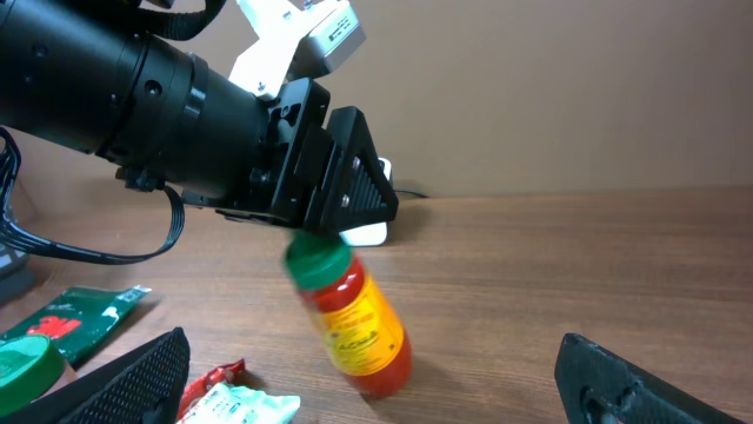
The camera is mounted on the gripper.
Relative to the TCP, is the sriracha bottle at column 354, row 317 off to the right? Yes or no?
No.
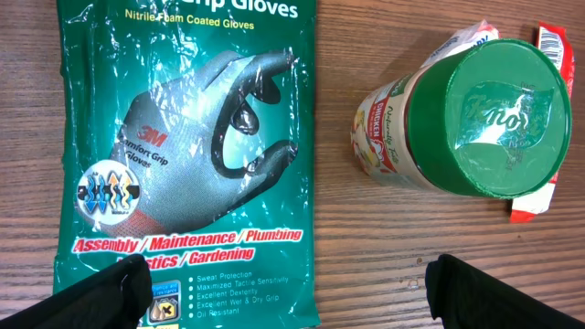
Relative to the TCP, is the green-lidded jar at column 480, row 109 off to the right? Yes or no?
Yes.
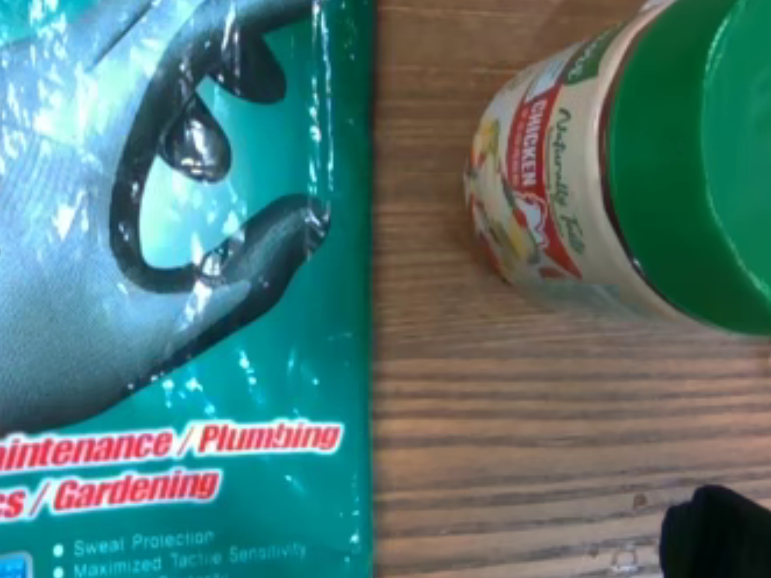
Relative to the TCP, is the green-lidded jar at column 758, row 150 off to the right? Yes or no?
Yes.
